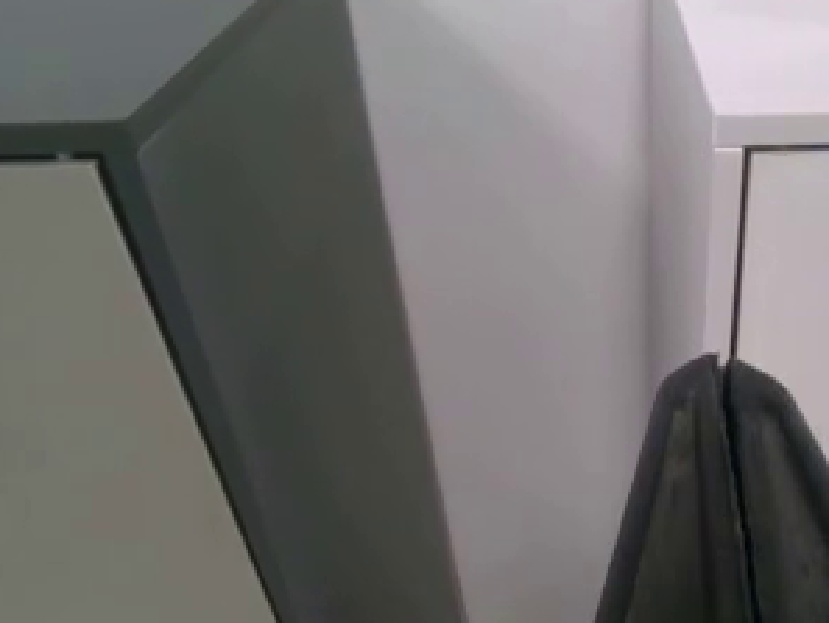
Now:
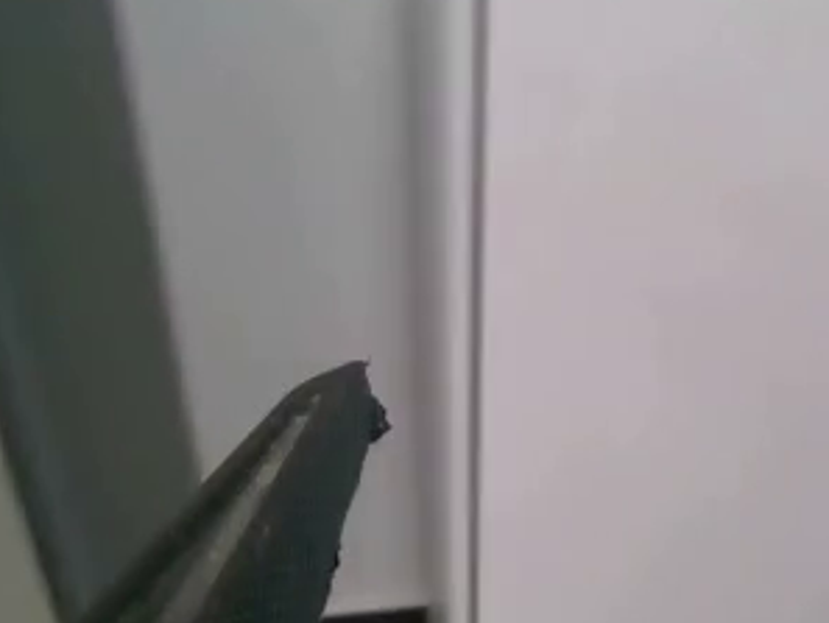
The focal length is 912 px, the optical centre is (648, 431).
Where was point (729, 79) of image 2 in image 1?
out of view
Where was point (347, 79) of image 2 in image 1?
[603, 304]
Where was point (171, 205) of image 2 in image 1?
[449, 408]
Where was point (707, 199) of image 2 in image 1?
out of view
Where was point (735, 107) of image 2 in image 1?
out of view
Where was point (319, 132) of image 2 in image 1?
[576, 346]
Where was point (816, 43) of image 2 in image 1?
out of view
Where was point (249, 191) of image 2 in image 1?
[514, 393]
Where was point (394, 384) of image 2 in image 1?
hidden
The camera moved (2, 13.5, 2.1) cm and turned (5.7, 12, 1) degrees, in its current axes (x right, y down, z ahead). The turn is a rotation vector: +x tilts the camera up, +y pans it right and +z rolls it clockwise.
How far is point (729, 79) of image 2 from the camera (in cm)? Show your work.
In image 1: out of view, so can't triangulate
Depth by eye: about 23.9 cm
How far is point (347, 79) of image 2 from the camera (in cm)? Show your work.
In image 1: (603, 304)
Lens distortion: small
Without the rotation = (603, 304) rotated by (-5.7, -12, -1) degrees = (406, 396)
Disparity in y = 396 - 79 = 317 px
Pixels from centre = 396 - 431 = -35 px
Depth = (focal length * move down - pixels from centre * move ahead) / disparity = (912 * 13.5 - (-35) * 2.1) / 317 = (12312 - (-73.5)) / 317 = 12385.5 / 317 = 39.1 cm
